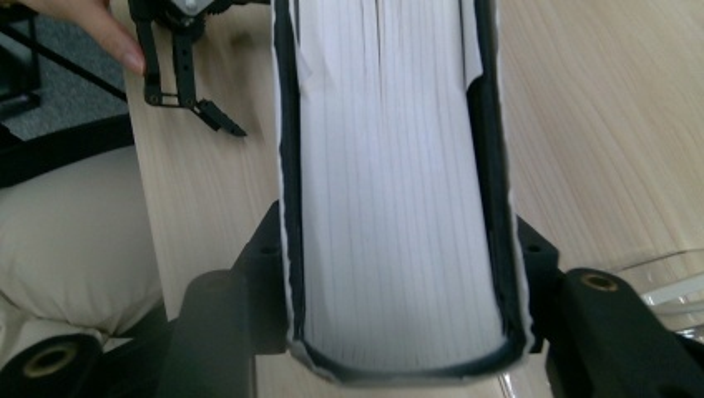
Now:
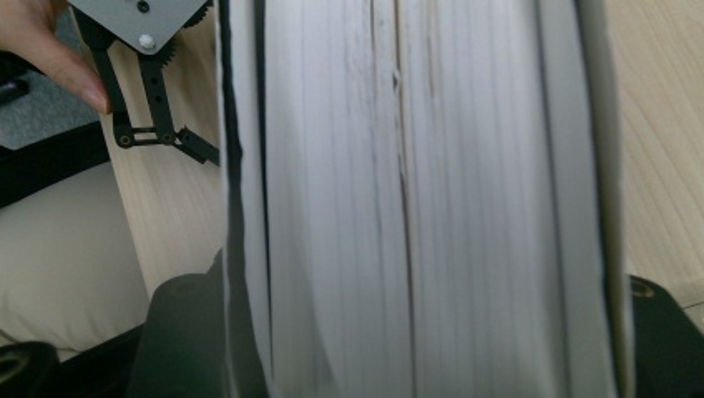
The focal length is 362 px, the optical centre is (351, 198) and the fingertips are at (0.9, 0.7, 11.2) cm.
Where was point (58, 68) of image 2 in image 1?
[107, 35]
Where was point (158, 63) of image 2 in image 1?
[189, 39]
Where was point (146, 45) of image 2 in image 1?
[190, 5]
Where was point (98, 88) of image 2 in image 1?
[138, 53]
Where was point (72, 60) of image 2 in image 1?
[119, 29]
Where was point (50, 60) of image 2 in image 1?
[101, 28]
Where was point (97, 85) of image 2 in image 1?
[137, 50]
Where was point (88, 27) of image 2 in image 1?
[137, 2]
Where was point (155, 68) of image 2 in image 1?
[186, 42]
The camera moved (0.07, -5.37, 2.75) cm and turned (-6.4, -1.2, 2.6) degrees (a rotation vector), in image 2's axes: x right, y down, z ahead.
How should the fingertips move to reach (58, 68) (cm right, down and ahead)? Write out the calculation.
In image 1: (107, 35)
Lens distortion: small
Without the rotation = (107, 35) rotated by (6.4, 1.2, -2.6) degrees = (96, -2)
Shift in y = -2 - 68 = -70 px
Pixels from centre = -2 - 198 = -200 px
Depth = (focal length * move down - pixels from centre * move ahead) / shift = (362 * (-5.37) - (-200) * 2.75) / (-70) = (-1943.94 - (-550)) / (-70) = -1393.94 / (-70) = 19.9 cm
Right of the camera = (x - centre x) * depth / focal length = (58 - 351) * 19.9 / 362 = -16.1 cm
Down from the camera = (y - centre y) * depth / focal length = (68 - 198) * 19.9 / 362 = -7.1 cm
Offset = (right, down, depth) - fingertips = (-16.1, -7.1, 19.9) - (0.9, 0.7, 11.2) = (-17.0, -7.8, 8.7) cm
Would the fingertips close on that exact spot? no
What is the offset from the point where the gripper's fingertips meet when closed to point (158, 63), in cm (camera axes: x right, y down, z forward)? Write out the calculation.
In image 1: (189, 39)
Lens distortion: small
Without the rotation = (189, 39) rotated by (6.4, 1.2, -2.6) degrees = (181, -2)
Shift in y = -2 - 63 = -65 px
Pixels from centre = -2 - 198 = -200 px
Depth = (focal length * move down - pixels from centre * move ahead) / shift = (362 * (-5.37) - (-200) * 2.75) / (-65) = (-1943.94 - (-550)) / (-65) = -1393.94 / (-65) = 21.4 cm
Right of the camera = (x - centre x) * depth / focal length = (158 - 351) * 21.4 / 362 = -11.4 cm
Down from the camera = (y - centre y) * depth / focal length = (63 - 198) * 21.4 / 362 = -8.0 cm
Offset = (right, down, depth) - fingertips = (-11.4, -8.0, 21.4) - (0.9, 0.7, 11.2) = (-12.3, -8.7, 10.2) cm
Would the fingertips close on that exact spot? no
